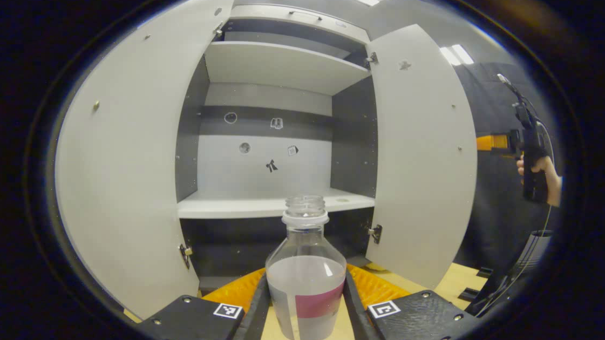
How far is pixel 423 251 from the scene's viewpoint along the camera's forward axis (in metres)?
0.27

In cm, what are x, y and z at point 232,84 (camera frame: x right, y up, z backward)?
(-25.7, 36.7, -53.3)

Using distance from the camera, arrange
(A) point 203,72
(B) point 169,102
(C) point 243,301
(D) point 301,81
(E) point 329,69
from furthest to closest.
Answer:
1. (D) point 301,81
2. (E) point 329,69
3. (A) point 203,72
4. (B) point 169,102
5. (C) point 243,301

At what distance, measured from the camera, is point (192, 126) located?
0.41 meters

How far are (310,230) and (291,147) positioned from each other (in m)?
0.55

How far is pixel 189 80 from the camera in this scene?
25.6 cm

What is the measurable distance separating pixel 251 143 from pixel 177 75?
396 millimetres

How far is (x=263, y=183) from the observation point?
0.60 meters

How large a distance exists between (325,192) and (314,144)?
0.22 m

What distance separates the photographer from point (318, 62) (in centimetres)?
42.5

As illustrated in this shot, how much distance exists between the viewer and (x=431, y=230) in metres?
0.27

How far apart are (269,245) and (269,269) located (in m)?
0.48

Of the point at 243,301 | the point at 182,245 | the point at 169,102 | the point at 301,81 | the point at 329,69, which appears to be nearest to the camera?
the point at 243,301

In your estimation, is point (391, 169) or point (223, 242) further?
point (223, 242)

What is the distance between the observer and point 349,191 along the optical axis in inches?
22.47

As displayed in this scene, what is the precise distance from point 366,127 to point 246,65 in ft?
1.44

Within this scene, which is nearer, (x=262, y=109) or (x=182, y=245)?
(x=182, y=245)

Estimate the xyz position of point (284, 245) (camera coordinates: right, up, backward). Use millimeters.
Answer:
(-12, -59, -109)

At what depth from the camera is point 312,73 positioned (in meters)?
0.50

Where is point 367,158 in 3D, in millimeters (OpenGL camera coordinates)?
(195, 40, -494)

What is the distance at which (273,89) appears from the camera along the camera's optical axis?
1.949ft

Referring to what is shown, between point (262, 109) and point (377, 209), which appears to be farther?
point (262, 109)

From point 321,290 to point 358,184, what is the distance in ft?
1.56
